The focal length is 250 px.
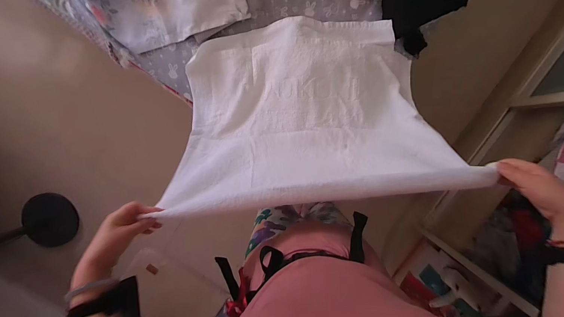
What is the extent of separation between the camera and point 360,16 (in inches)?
31.02

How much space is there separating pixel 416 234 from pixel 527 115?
718mm

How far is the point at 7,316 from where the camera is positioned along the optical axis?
1.15 meters

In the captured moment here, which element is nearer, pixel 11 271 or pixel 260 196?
pixel 260 196

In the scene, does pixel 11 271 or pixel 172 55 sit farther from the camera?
pixel 11 271

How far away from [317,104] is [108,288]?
0.63 metres

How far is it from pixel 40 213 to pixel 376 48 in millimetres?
1736

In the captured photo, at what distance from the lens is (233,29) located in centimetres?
77.2

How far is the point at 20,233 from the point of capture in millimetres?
1252

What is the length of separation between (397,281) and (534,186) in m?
0.95

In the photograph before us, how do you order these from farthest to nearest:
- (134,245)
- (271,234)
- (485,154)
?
(134,245)
(485,154)
(271,234)

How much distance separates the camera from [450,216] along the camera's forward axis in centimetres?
115.3

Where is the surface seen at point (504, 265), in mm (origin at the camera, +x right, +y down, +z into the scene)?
(916, 441, 1038)

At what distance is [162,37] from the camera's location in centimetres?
77.3

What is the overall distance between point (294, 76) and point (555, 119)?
3.818 feet

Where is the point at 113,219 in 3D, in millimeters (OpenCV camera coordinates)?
(-295, 107, 443)

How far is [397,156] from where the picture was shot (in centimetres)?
66.6

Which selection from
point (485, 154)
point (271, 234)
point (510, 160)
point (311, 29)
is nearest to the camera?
point (510, 160)

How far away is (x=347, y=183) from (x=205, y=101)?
0.54 m

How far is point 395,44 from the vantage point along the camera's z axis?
79.4cm

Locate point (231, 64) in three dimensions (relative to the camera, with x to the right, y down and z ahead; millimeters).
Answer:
(-154, -287, 774)

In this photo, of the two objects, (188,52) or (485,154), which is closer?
(188,52)

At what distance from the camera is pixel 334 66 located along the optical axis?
2.397ft
